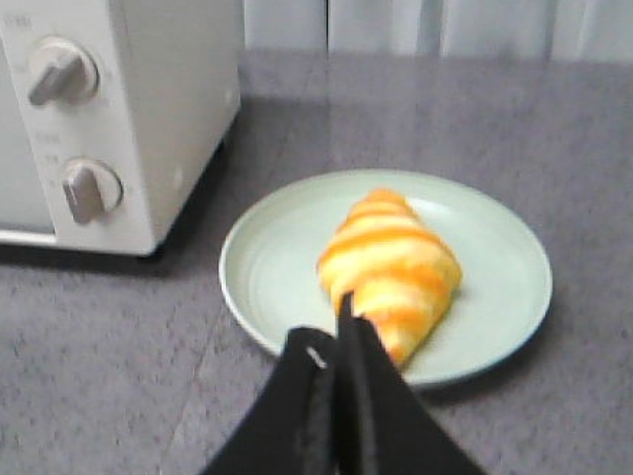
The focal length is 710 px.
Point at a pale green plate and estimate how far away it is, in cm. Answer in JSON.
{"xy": [271, 251], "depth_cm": 46.5}
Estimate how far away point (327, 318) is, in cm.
41.8
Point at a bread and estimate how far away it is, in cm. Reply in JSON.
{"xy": [383, 258], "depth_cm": 39.7}
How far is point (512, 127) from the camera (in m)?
0.621
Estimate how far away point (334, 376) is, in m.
0.095
